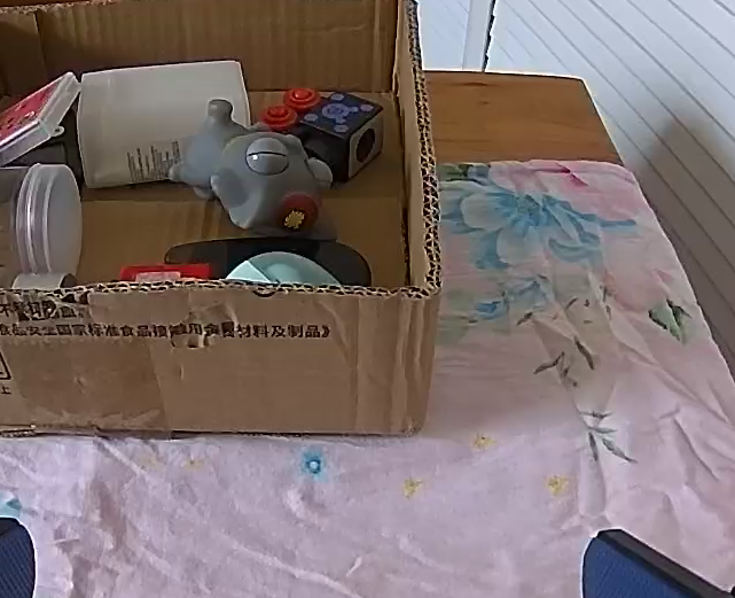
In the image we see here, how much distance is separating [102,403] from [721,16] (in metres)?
0.445

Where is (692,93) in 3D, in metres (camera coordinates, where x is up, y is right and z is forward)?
(0.142, 0.225, 0.552)

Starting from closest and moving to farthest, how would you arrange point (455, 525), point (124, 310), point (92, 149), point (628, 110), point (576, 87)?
point (124, 310)
point (455, 525)
point (92, 149)
point (576, 87)
point (628, 110)

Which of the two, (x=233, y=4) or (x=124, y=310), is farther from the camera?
(x=233, y=4)

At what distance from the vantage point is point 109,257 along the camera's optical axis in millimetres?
367

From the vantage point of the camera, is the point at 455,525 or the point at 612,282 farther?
the point at 612,282

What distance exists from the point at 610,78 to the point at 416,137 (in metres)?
0.365

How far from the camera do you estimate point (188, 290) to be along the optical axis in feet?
0.878

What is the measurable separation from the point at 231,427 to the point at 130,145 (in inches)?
6.02

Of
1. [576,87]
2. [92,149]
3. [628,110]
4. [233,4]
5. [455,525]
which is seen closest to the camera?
[455,525]

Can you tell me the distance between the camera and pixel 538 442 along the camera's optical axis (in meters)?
0.327

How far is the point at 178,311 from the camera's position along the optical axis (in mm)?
274

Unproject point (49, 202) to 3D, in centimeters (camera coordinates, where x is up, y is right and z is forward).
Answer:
(3.9, -12.6, 32.4)

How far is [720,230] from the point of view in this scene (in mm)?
548

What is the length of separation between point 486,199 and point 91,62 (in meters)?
0.240

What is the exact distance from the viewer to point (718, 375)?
0.354 m

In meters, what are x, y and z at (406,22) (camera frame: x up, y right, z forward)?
(0.145, 0.022, 0.433)

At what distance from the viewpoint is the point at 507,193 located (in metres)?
0.437

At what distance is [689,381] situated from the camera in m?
0.348

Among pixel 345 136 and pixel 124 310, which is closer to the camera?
pixel 124 310

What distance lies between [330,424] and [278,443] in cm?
2.3

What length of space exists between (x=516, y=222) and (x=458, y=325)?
7.6 cm

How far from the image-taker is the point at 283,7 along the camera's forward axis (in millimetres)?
454
